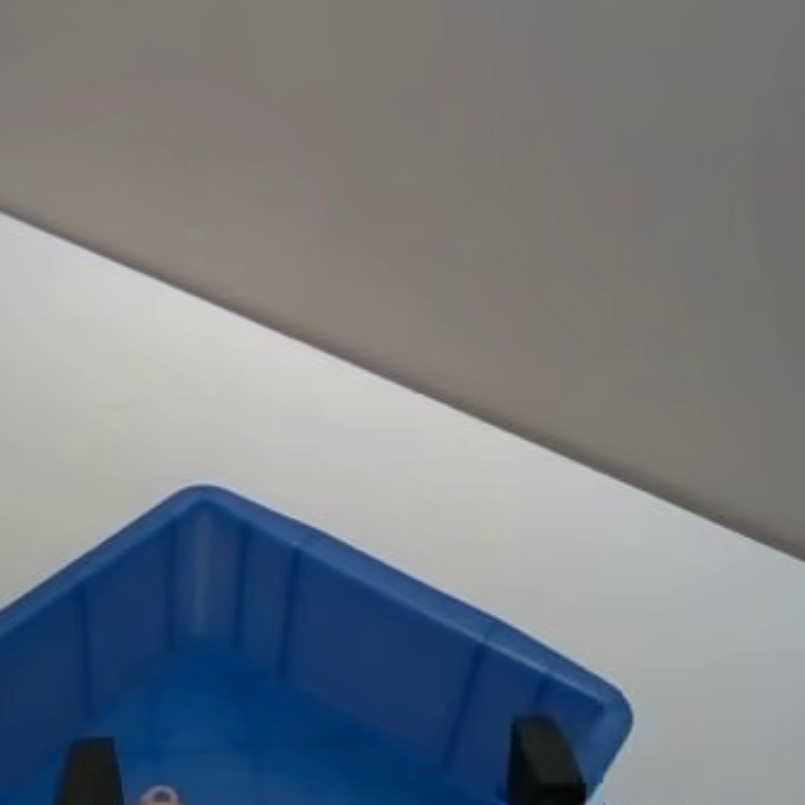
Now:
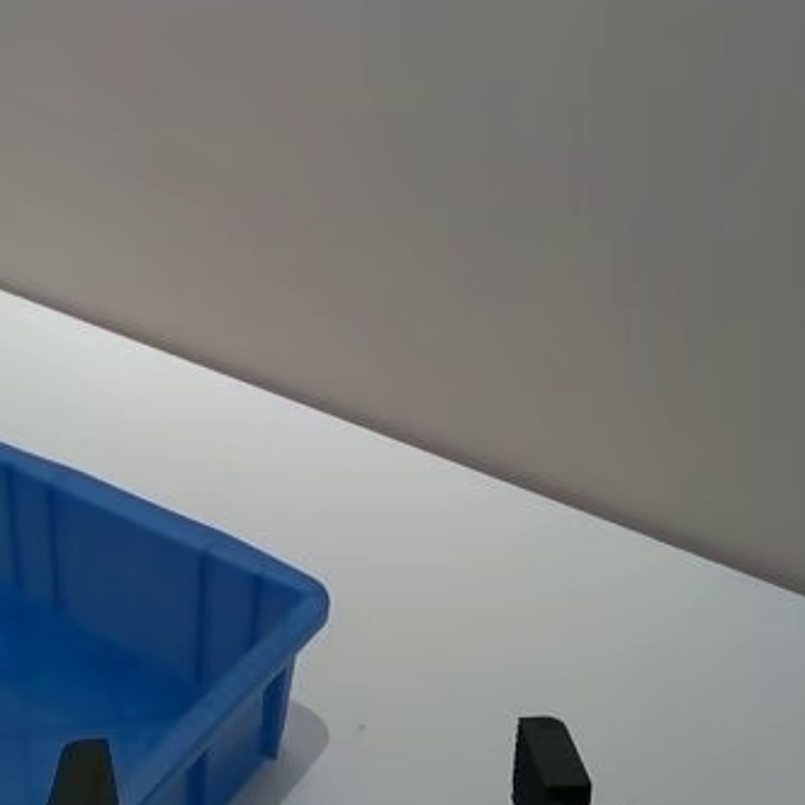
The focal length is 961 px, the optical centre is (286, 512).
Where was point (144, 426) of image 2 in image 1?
[341, 452]
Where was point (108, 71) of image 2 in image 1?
[316, 61]
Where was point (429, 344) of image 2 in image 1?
[664, 378]
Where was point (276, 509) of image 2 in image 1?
[495, 558]
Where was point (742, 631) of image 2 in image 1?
out of view
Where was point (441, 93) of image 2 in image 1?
[718, 103]
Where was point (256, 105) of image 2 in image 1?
[488, 106]
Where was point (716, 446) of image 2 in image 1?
out of view
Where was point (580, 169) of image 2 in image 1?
out of view
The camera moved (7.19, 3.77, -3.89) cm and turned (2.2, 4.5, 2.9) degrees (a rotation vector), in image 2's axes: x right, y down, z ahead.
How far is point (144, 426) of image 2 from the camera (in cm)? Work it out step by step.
In image 1: (341, 452)
Lens distortion: small
Corrected for the turn = (341, 452) rotated by (-2.2, -4.5, -2.9) degrees = (263, 488)
Parallax in x = 263 - 144 = 119 px
Pixels from centre = 263 - 286 = -23 px
Depth = (focal length * move right - pixels from centre * move ahead) / parallax = (961 * 7.19 - (-23) * (-3.89)) / 119 = (6909.59 - 89.47) / 119 = 6820.12 / 119 = 57.3 cm
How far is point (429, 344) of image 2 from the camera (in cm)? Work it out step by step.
In image 1: (664, 378)
Lens distortion: small
Corrected for the turn = (664, 378) rotated by (-2.2, -4.5, -2.9) degrees = (572, 402)
Parallax in x = 572 - 429 = 143 px
Pixels from centre = 572 - 286 = 286 px
Depth = (focal length * move right - pixels from centre * move ahead) / parallax = (961 * 7.19 - 286 * (-3.89)) / 143 = (6909.59 - (-1112.54)) / 143 = 8022.13 / 143 = 56.1 cm
